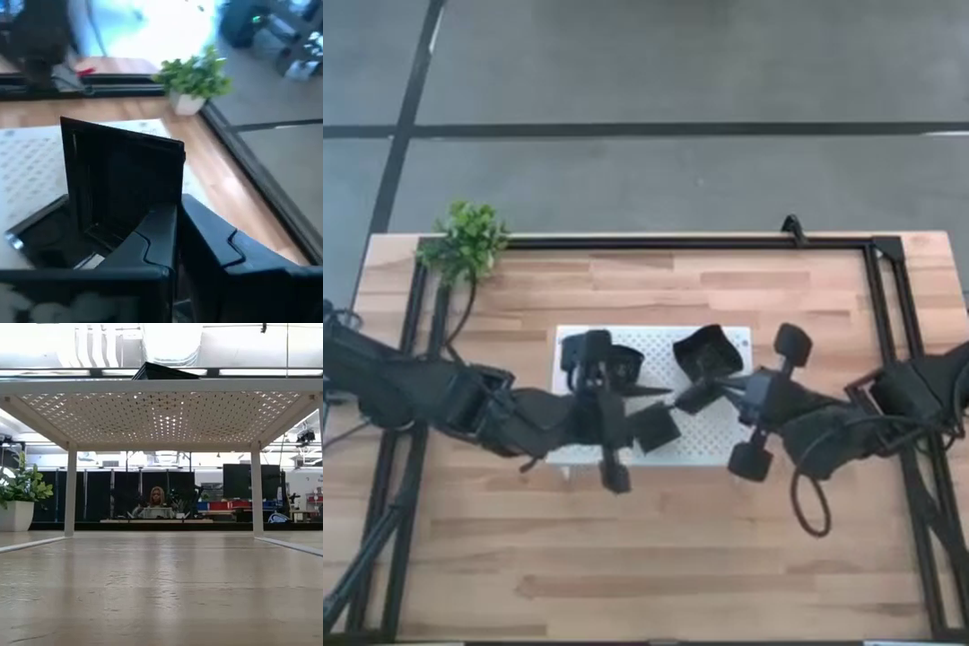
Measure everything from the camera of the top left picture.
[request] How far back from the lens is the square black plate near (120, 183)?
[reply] 12.7 centimetres.
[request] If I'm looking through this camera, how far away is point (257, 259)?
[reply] 6.1 centimetres.
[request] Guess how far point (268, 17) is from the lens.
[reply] 340.9 centimetres.
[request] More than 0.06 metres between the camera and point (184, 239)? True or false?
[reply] True.
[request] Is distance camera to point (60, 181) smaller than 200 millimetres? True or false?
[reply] False.
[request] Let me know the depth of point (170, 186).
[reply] 11.0 centimetres.
